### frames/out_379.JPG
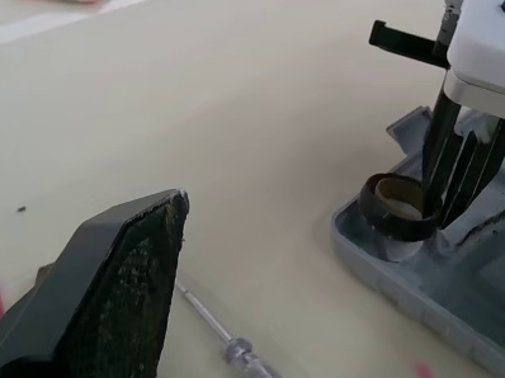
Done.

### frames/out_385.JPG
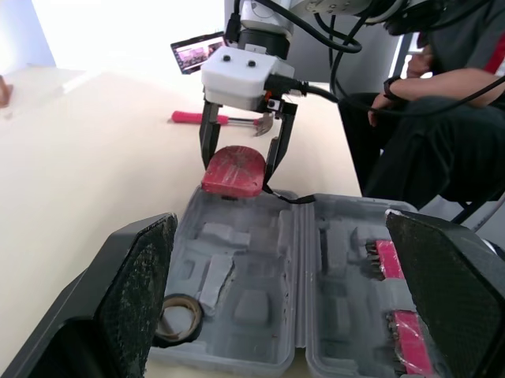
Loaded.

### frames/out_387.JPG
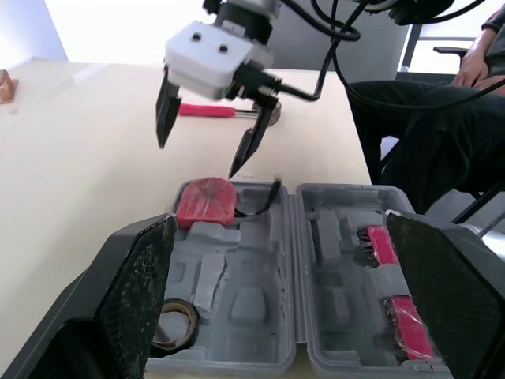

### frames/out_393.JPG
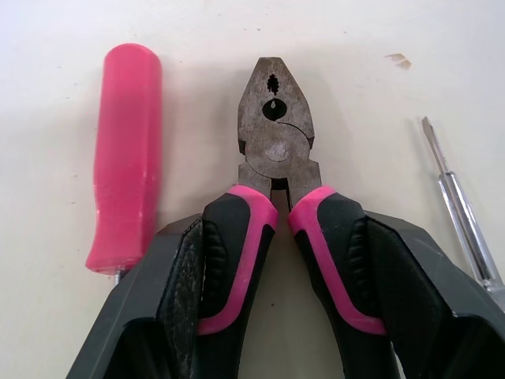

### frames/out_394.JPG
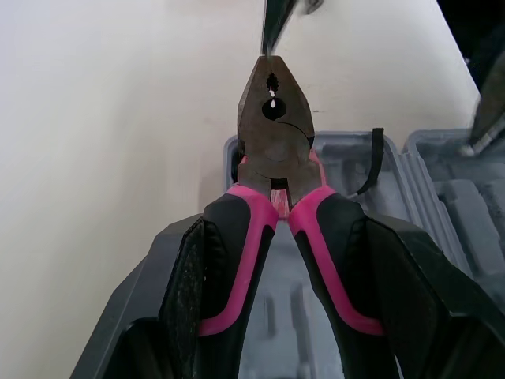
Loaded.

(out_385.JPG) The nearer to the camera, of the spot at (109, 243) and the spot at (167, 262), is the spot at (109, 243).
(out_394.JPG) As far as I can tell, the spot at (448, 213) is twenty centimetres from the camera.
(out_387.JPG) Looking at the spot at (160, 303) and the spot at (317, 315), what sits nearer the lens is the spot at (160, 303).
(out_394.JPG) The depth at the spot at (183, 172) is twenty-three centimetres.
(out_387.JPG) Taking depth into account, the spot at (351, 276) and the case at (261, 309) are eight centimetres apart.
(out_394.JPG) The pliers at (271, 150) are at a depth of eleven centimetres.
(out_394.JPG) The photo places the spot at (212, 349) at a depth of seven centimetres.
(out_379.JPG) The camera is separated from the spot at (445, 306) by twenty-two centimetres.
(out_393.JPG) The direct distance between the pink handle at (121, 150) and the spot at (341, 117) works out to eight centimetres.
